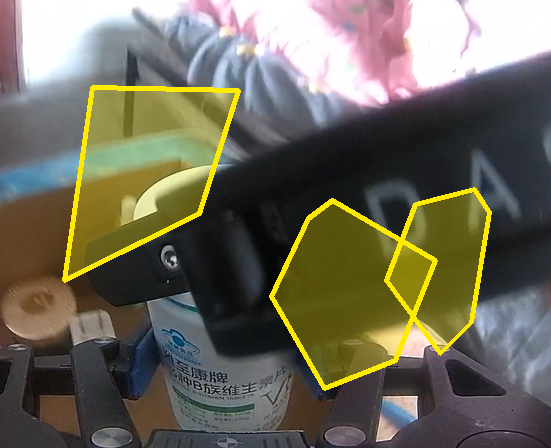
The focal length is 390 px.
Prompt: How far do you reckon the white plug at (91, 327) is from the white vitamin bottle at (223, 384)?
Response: About 0.152m.

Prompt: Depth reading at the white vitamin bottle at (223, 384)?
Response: Somewhere near 0.108m.

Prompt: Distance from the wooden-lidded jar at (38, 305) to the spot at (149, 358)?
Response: roughly 0.169m

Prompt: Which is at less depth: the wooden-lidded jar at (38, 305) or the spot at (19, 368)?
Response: That's the spot at (19, 368).

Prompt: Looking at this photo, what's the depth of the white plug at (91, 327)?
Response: Estimated at 0.221m.

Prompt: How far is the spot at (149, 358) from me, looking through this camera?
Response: 0.108m or so.

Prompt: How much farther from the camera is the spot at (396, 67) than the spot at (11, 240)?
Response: The spot at (396, 67) sits 0.437m further back.

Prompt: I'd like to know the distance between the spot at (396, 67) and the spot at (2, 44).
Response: approx 1.663m

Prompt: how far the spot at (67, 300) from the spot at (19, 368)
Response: Around 0.185m, point to point.

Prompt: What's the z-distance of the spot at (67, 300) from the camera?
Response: About 0.237m from the camera.

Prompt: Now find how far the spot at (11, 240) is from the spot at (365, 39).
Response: They're about 0.786m apart.

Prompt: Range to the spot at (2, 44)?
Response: Maybe 1.321m.

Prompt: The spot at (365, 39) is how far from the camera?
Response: Around 0.777m.

